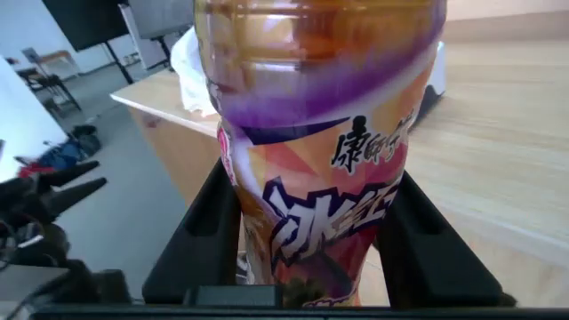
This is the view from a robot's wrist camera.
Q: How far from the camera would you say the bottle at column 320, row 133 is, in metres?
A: 0.066 metres.
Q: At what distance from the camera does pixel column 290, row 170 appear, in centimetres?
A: 7.2 centimetres.
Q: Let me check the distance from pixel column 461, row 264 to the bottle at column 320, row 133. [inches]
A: 1.9 inches.
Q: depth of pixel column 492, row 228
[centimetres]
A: 22.5 centimetres.
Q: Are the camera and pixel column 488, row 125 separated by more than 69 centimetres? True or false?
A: False.
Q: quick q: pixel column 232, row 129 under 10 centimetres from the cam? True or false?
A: True.
